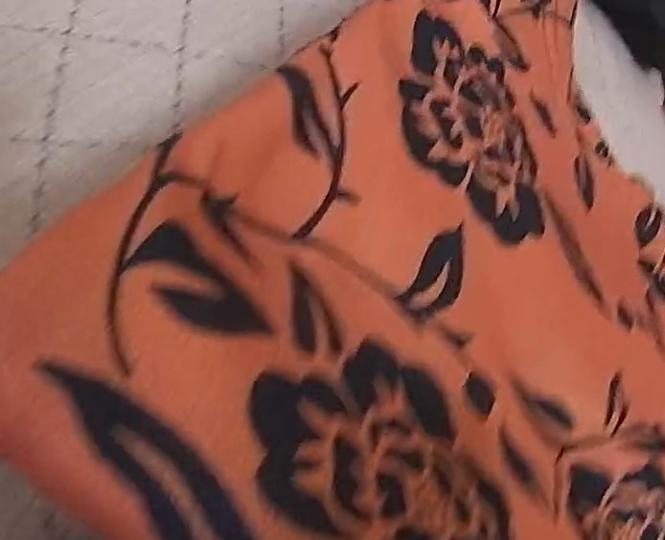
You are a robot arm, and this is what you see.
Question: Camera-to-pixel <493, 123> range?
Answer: 18.6 cm

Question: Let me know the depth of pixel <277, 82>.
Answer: 13.9 cm

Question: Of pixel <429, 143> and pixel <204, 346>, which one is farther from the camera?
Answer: pixel <429, 143>

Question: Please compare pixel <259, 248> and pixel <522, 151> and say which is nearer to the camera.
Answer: pixel <259, 248>

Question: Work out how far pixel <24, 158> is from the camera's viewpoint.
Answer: 12.3 cm

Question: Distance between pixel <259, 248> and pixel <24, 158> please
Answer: 6.2 cm

